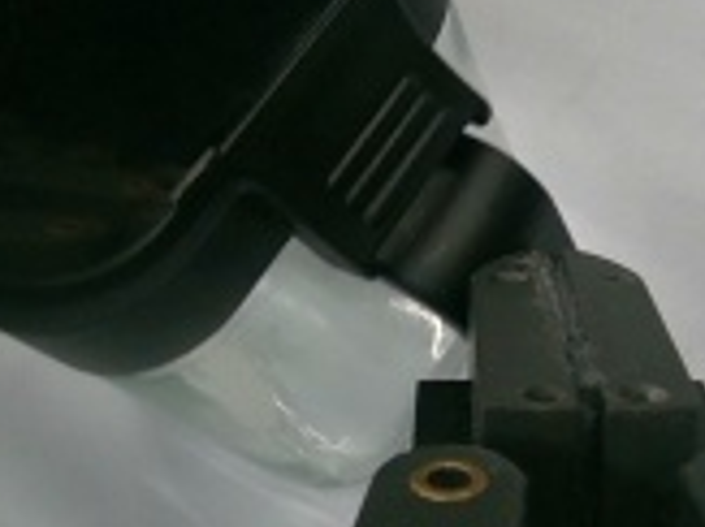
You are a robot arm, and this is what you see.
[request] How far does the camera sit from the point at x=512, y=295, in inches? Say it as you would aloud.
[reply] four inches
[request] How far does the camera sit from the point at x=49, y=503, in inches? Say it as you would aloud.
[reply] eight inches
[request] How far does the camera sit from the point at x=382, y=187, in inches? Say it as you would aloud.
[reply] four inches
